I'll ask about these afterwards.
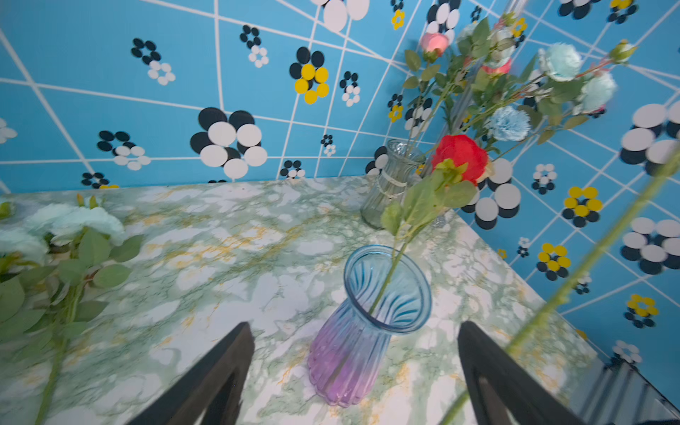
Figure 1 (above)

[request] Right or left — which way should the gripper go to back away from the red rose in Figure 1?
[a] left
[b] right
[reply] a
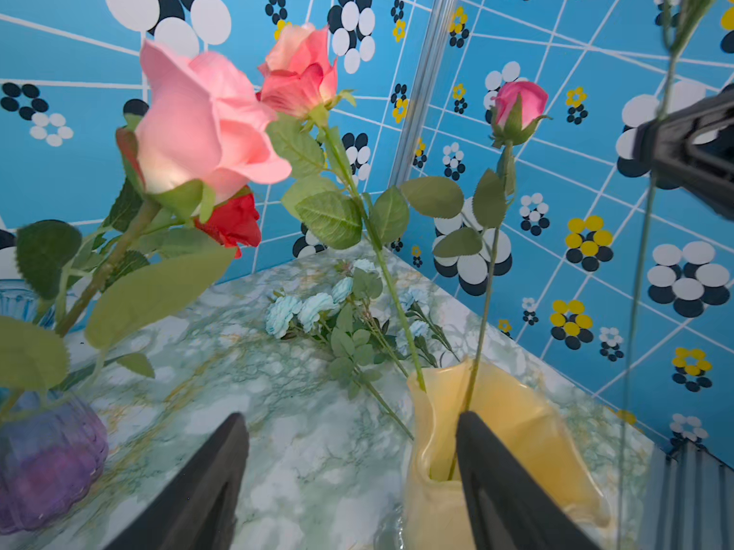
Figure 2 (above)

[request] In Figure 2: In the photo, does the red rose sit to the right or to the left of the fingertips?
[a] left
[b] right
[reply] a
